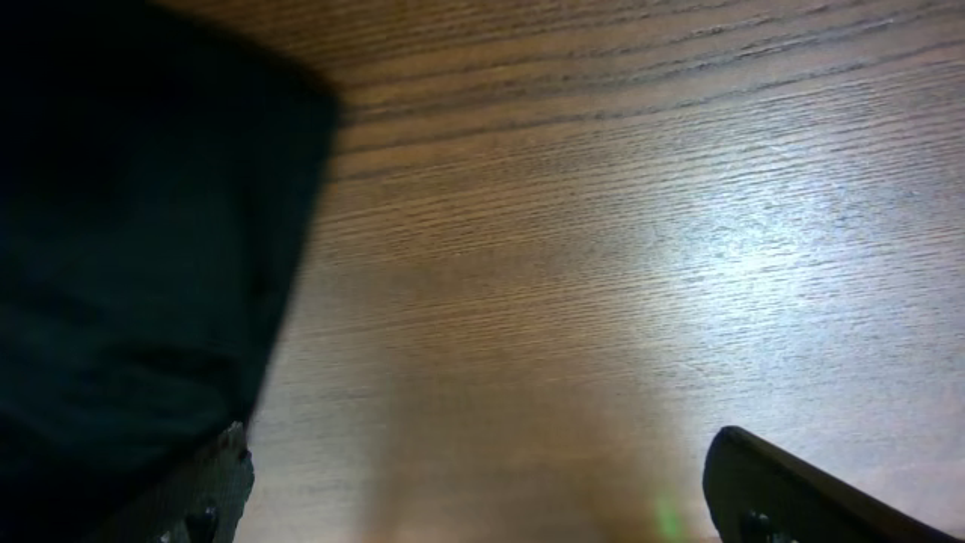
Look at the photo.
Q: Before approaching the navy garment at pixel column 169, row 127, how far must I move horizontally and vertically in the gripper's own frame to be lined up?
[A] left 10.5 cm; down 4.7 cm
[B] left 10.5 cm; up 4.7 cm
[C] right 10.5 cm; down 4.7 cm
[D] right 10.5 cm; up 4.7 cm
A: [B] left 10.5 cm; up 4.7 cm
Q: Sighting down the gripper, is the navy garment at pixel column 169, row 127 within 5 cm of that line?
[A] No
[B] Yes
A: [A] No
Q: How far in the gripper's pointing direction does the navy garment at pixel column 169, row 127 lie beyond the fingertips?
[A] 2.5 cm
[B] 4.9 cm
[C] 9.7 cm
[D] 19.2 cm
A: [C] 9.7 cm
